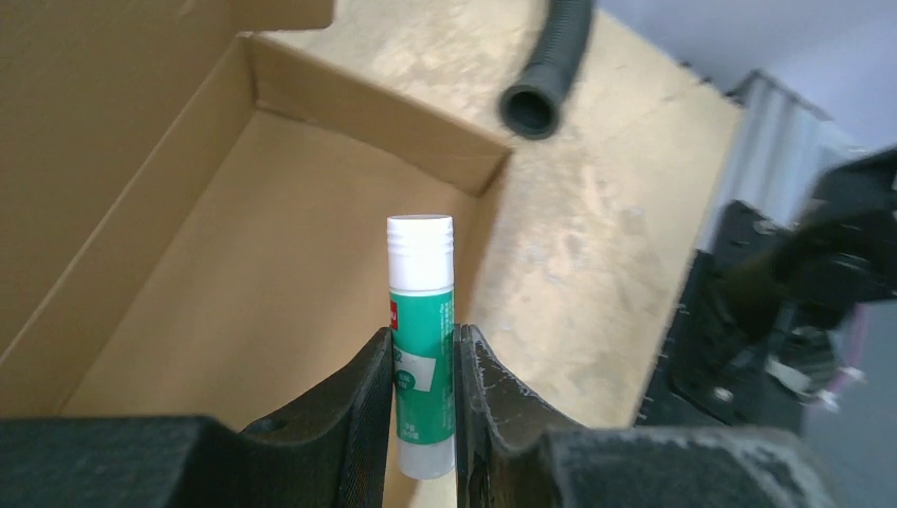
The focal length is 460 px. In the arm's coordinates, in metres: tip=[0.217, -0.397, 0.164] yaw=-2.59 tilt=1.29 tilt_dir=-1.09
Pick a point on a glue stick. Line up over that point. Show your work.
Glue stick: pixel (419, 233)
Going straight down, the gripper lands at: (431, 331)
Offset right in the image: about -0.008 m
Offset up in the image: about 0.023 m
Image right, in the arm's axes = (cos(yaw), sin(yaw)) = (cos(-2.59), sin(-2.59)) = (-0.852, -0.524)
Image up, in the arm's axes = (-sin(yaw), cos(yaw)) = (0.524, -0.852)
Move = offset right * image right + offset up * image up = -0.008 * (-0.852, -0.524) + 0.023 * (0.524, -0.852) = (0.019, -0.015) m
Goal = tip + move = (0.217, -0.397) + (0.019, -0.015) = (0.236, -0.412) m
Distance to move = sqrt(0.019^2 + (-0.015)^2) = 0.024 m
Lined up before moving (within 0.02 m)? 0.024 >= 0.02, so no
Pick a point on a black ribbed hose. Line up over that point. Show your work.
Black ribbed hose: pixel (533, 97)
Going straight down, the gripper lands at: (431, 331)
Offset right in the image: about 0.105 m
Offset up in the image: about 0.241 m
Image right, in the arm's axes = (cos(yaw), sin(yaw)) = (cos(-2.59), sin(-2.59)) = (-0.852, -0.524)
Image up, in the arm's axes = (-sin(yaw), cos(yaw)) = (0.524, -0.852)
Move = offset right * image right + offset up * image up = 0.105 * (-0.852, -0.524) + 0.241 * (0.524, -0.852) = (0.037, -0.260) m
Goal = tip + move = (0.217, -0.397) + (0.037, -0.260) = (0.254, -0.657) m
Distance to move = sqrt(0.037^2 + (-0.260)^2) = 0.263 m
Lined up before moving (within 0.02 m)? 0.263 >= 0.02, so no
